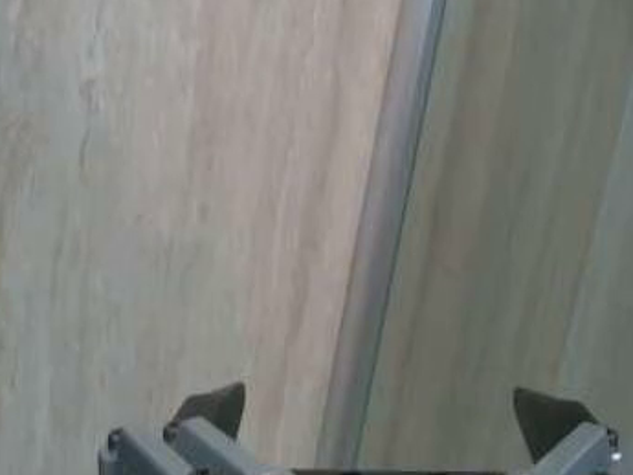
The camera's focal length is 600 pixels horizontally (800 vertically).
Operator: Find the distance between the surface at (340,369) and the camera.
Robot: The z-distance from the camera to the surface at (340,369) is 71.9 centimetres.
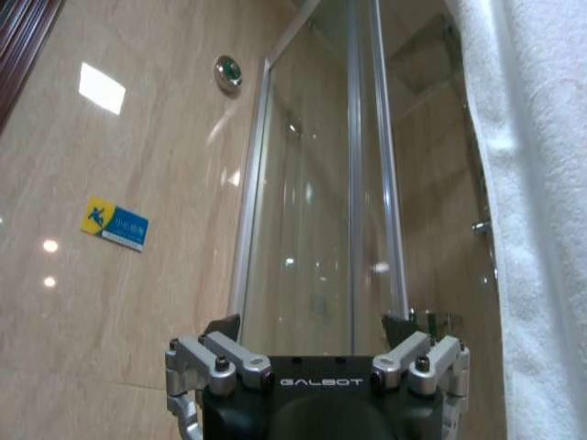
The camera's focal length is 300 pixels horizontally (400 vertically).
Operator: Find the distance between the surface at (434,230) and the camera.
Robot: The z-distance from the camera to the surface at (434,230) is 126.9 centimetres.
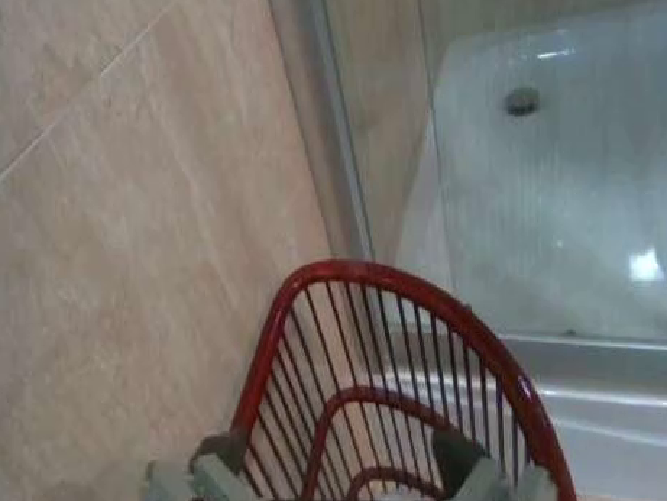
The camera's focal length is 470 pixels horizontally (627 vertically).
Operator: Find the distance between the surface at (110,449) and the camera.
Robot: The z-distance from the camera to the surface at (110,449) is 27.4 centimetres.
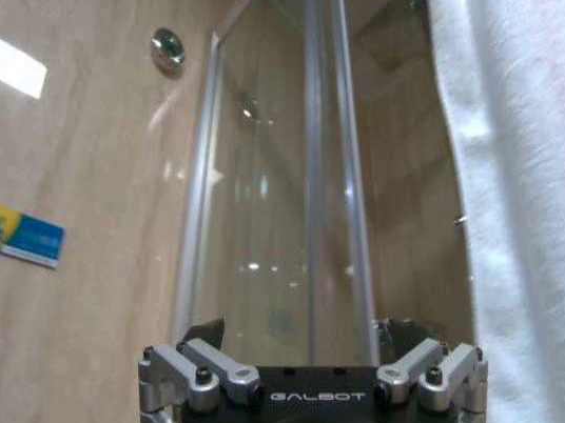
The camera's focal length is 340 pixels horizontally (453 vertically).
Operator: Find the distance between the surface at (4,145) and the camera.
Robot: The z-distance from the camera to the surface at (4,145) is 61.4 centimetres.
